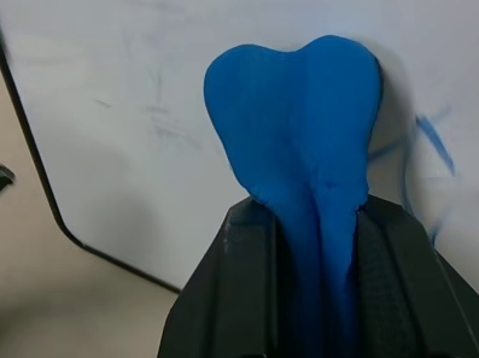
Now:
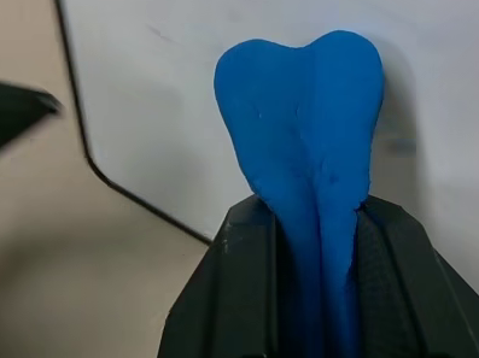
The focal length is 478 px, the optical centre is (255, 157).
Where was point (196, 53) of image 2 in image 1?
[132, 113]
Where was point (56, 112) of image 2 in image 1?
[12, 183]
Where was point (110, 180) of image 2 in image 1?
[82, 242]
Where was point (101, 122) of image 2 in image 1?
[66, 187]
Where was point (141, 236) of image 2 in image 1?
[117, 292]
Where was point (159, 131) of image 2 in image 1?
[117, 189]
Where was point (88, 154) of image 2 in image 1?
[61, 219]
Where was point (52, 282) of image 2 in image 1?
[33, 347]
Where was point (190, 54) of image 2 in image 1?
[128, 115]
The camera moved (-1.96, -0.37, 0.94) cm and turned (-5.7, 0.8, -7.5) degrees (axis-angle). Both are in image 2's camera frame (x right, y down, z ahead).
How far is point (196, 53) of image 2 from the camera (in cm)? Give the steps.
Match in image 1: (132, 113)
Lens distortion: small
With the camera's turn undone = (132, 113) rotated by (5.7, -0.8, 7.5) degrees = (133, 48)
Disparity in x = 133 - 196 = -63 px
Pixels from centre = 133 - 255 = -122 px
Depth = (focal length · move right - pixels from centre · move ahead) / disparity = (478 · (-1.96) - (-122) · 0.94) / (-63) = (-936.88 - (-114.68)) / (-63) = -822.2 / (-63) = 13.1 cm
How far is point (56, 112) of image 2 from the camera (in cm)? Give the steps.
Match in image 1: (12, 183)
Lens distortion: small
With the camera's turn undone = (12, 183) rotated by (5.7, -0.8, 7.5) degrees = (5, 103)
Disparity in x = 5 - 56 = -51 px
Pixels from centre = 5 - 255 = -250 px
Depth = (focal length · move right - pixels from centre · move ahead) / disparity = (478 · (-1.96) - (-250) · 0.94) / (-51) = (-936.88 - (-235)) / (-51) = -701.88 / (-51) = 13.8 cm
